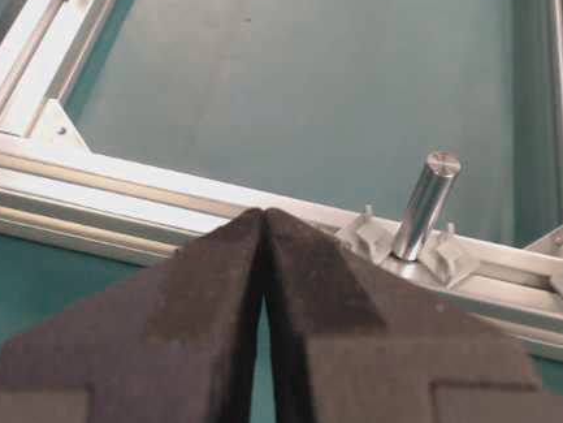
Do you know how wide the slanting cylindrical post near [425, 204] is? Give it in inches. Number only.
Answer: 0.5
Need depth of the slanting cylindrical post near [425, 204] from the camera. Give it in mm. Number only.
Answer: 304
